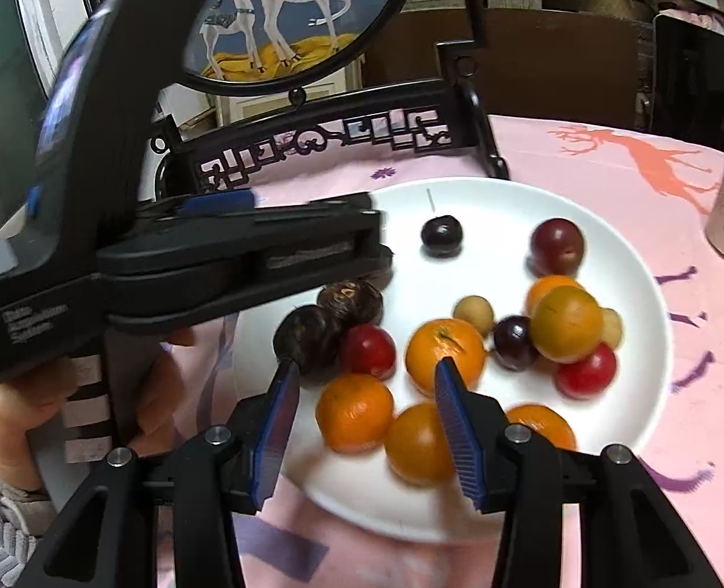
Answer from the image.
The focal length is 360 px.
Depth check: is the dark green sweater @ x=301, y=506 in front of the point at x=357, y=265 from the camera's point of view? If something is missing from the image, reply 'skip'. skip
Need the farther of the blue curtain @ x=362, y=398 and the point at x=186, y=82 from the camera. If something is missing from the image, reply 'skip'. skip
Depth reading at the point at x=446, y=284? 0.235m
I need to know which is nearer the camera, the point at x=94, y=428 or the point at x=336, y=326. The point at x=94, y=428
What's the depth of the small tan fruit @ x=474, y=315 in this frame? If something is missing from the image, reply 'skip'. 0.185m
